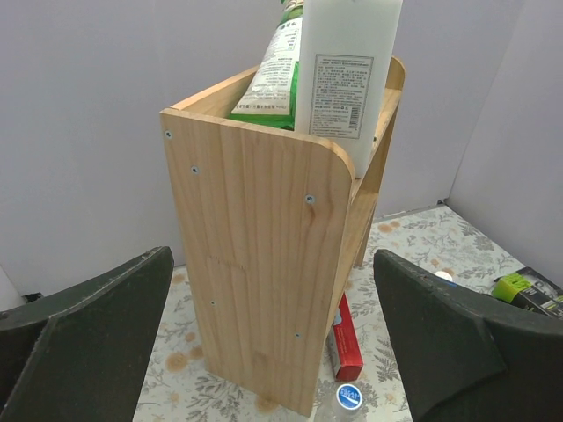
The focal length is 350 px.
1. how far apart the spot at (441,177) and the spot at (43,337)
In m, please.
1.12
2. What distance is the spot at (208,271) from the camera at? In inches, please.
18
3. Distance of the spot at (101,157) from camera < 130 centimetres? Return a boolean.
True
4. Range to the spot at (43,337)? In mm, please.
73
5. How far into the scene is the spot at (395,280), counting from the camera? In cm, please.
12
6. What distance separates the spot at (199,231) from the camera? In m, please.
0.42
